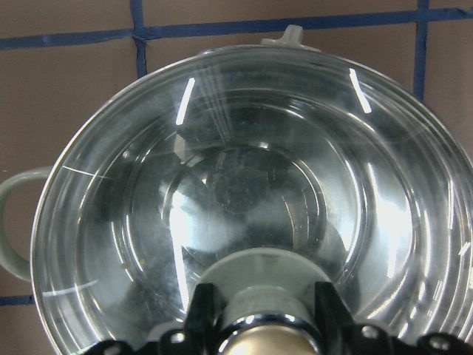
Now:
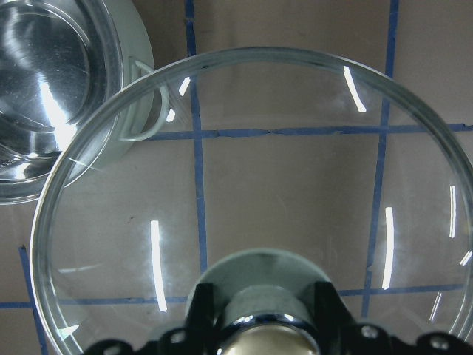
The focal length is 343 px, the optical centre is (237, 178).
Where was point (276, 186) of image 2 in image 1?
out of view
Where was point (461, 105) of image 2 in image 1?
out of view
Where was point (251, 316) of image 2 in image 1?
moved
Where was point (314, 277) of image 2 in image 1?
moved
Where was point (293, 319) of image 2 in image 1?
moved
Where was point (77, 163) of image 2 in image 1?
moved
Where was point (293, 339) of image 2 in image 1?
moved
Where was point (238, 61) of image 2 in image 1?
moved
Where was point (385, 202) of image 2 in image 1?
out of view
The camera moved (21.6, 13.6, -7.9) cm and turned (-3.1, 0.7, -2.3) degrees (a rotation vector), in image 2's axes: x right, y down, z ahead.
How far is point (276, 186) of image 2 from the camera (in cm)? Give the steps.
Match in image 1: out of view, so can't triangulate
Depth ≈ 45.4 cm
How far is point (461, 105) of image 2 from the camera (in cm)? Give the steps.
Match in image 1: out of view, so can't triangulate
Depth ≈ 43.2 cm
